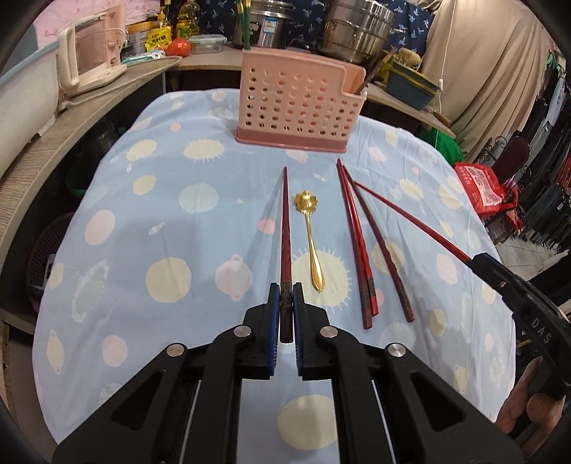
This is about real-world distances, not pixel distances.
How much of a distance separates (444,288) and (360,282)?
0.438ft

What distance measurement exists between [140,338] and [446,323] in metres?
0.324

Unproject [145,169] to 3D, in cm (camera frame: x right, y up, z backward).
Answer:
(-19.2, 8.6, -24.9)

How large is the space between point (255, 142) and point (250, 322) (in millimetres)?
289

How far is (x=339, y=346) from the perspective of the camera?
6.4cm

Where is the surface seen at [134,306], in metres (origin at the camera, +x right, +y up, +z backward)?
(-0.136, -0.066, -0.154)

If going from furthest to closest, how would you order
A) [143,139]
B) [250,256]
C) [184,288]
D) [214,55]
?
[214,55]
[143,139]
[250,256]
[184,288]

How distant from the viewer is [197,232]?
8.36 inches

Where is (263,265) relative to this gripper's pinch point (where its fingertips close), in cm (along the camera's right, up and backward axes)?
(-2.1, 0.3, -7.6)

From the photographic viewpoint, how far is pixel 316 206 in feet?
0.860

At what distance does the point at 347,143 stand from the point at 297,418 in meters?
0.405

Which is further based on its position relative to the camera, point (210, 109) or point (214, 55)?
point (214, 55)

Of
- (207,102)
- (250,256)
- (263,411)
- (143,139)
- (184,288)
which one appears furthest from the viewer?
(207,102)

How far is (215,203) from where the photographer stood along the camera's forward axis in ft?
0.781

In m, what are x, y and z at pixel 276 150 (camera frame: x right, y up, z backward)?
(-0.014, 0.123, -0.314)

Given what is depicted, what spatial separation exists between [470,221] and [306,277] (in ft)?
1.163

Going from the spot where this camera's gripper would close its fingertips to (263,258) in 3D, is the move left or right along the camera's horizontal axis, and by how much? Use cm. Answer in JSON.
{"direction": "left", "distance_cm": 2.1}

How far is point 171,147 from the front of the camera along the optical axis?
0.281 m

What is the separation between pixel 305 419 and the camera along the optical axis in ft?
0.421

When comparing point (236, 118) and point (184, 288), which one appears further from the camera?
point (236, 118)

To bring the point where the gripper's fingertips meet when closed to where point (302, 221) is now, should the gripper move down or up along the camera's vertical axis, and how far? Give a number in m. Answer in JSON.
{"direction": "up", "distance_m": 0.047}

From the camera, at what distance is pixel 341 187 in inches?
11.46

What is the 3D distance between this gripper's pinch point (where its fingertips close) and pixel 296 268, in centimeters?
8.2

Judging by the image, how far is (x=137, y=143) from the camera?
277 millimetres

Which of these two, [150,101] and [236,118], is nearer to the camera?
[236,118]

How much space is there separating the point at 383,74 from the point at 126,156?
104.9cm

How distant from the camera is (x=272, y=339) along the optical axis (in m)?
0.073
